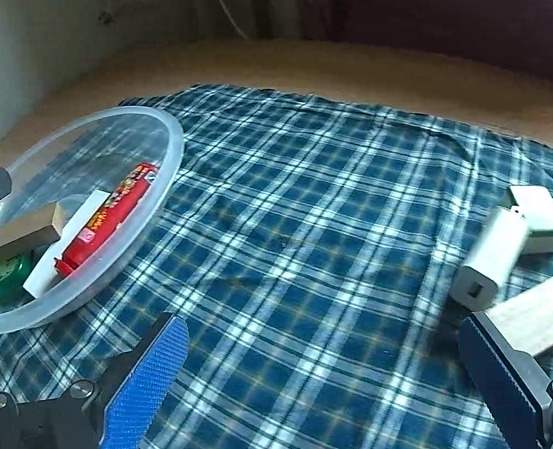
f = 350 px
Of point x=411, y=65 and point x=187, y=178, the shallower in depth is point x=187, y=178.
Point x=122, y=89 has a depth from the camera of 43.3 centimeters.
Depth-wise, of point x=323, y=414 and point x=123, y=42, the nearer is point x=323, y=414.
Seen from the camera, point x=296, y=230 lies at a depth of 19.8 centimeters.
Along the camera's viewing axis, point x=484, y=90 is 28.7 centimeters out.
